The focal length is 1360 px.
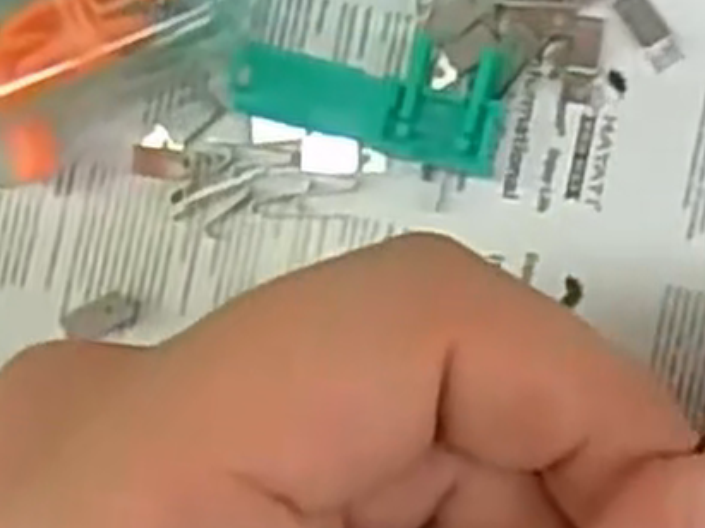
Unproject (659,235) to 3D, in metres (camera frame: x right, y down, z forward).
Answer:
(0.051, -0.005, 0.222)

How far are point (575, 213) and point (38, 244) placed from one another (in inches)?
3.54

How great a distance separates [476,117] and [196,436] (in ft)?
0.323

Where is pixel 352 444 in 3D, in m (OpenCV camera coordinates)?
(0.000, 0.018, 0.134)

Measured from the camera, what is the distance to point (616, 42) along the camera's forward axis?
222mm

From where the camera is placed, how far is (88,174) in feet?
0.750

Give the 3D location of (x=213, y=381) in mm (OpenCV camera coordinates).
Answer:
(-14, 11, 134)

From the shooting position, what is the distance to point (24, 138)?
0.211m

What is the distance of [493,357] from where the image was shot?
0.137 metres

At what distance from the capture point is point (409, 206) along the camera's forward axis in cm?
22.4

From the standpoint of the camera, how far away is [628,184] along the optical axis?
0.223 meters

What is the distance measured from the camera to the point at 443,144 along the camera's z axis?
215 millimetres

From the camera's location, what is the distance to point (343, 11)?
227 mm

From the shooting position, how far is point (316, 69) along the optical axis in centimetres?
21.7
